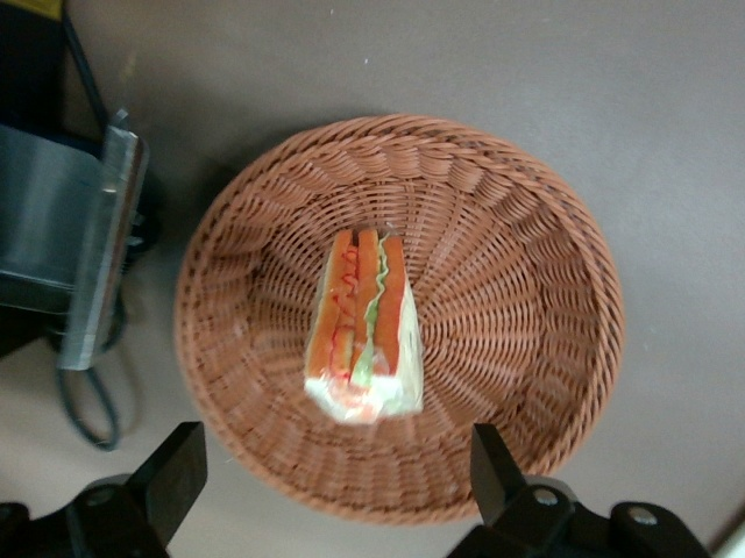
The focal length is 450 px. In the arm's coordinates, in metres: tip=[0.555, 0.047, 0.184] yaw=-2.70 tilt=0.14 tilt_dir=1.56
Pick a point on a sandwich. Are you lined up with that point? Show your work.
Sandwich: at (364, 330)
Spot straight below the gripper: (357, 356)
Offset right in the picture ≈ 0.003 m
Offset up in the picture ≈ 0.008 m
Picture right, in the arm's axes = (cos(yaw), sin(yaw)) = (cos(-2.70), sin(-2.70)) = (-0.904, -0.427)
Picture up, in the arm's axes = (-sin(yaw), cos(yaw)) = (0.427, -0.904)
Move = offset right * picture right + offset up * picture up = 0.003 * (-0.904, -0.427) + 0.008 * (0.427, -0.904) = (0.001, -0.009) m
Goal = tip + move = (0.555, 0.047) + (0.001, -0.009) = (0.556, 0.038) m
Distance to move = sqrt(0.001^2 + (-0.009)^2) = 0.009 m
Lined up (within 0.02 m)? 0.009 < 0.02, so yes
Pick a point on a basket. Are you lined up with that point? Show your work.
Basket: at (512, 301)
Spot straight below the gripper: (357, 356)
Offset right in the picture ≈ 0.101 m
Offset up in the picture ≈ -0.007 m, ignoring height (the point only appears above the landing spot because of the viewpoint)
Picture right, in the arm's axes = (cos(yaw), sin(yaw)) = (cos(-2.70), sin(-2.70)) = (-0.904, -0.427)
Picture up, in the arm's axes = (-sin(yaw), cos(yaw)) = (0.427, -0.904)
Move = offset right * picture right + offset up * picture up = 0.101 * (-0.904, -0.427) + (-0.007) * (0.427, -0.904) = (-0.094, -0.037) m
Goal = tip + move = (0.555, 0.047) + (-0.094, -0.037) = (0.461, 0.010) m
Distance to move = sqrt((-0.094)^2 + (-0.037)^2) = 0.101 m
Lined up (within 0.02 m)? 0.101 >= 0.02, so no
